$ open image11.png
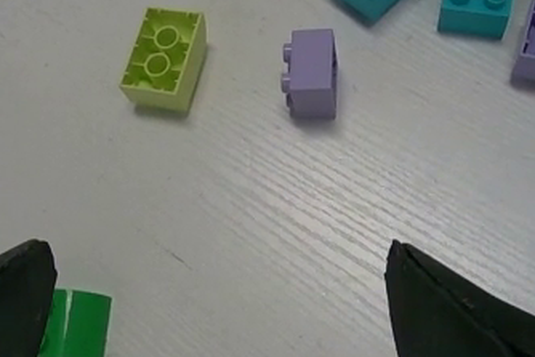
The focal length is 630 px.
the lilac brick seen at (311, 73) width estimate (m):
0.025
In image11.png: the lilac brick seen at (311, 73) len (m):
0.044
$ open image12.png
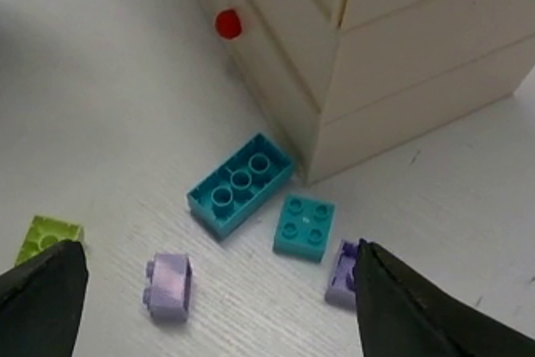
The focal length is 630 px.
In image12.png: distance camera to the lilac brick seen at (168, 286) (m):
0.355
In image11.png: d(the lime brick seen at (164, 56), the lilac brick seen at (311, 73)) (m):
0.078
